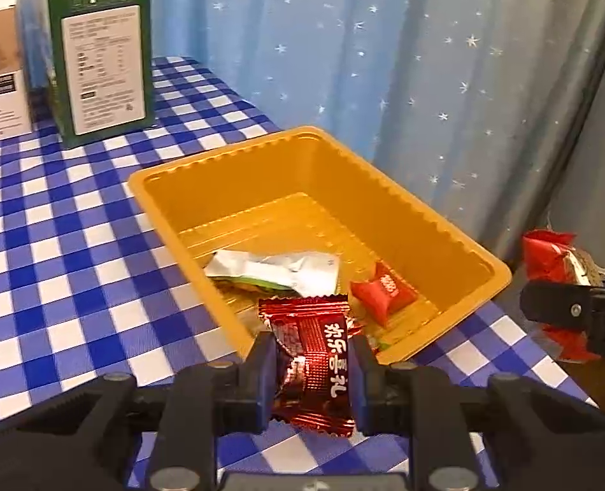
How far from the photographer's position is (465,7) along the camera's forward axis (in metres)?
0.892

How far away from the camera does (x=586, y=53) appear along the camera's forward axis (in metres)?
0.968

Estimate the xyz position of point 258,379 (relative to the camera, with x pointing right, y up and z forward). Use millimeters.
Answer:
(-10, -30, 103)

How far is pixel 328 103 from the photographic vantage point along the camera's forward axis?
1.010 m

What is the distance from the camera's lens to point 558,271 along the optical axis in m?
0.188

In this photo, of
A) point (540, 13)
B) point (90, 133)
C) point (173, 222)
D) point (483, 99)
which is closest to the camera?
point (173, 222)

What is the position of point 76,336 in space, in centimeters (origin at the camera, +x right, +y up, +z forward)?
(-17.8, -7.3, 34.0)

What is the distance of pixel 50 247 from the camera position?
407 mm

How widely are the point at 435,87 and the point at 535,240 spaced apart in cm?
92.1

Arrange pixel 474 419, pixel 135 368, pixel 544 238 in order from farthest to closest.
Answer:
pixel 135 368 > pixel 544 238 > pixel 474 419

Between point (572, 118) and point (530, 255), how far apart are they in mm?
1142

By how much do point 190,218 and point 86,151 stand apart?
200 mm

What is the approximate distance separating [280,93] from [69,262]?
2.239 feet

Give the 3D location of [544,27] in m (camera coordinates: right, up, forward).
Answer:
(0.558, 0.499, 0.911)

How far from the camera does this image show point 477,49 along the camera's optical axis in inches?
37.61

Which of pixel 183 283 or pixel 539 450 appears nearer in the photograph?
pixel 539 450

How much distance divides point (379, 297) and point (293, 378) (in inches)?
9.09

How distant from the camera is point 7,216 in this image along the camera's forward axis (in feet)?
1.396

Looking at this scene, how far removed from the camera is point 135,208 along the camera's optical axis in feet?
1.520

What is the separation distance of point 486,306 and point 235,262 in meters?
0.228

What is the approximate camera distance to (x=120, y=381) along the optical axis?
9.1 cm

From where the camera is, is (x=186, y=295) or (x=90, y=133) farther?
(x=90, y=133)

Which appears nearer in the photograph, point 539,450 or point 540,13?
point 539,450
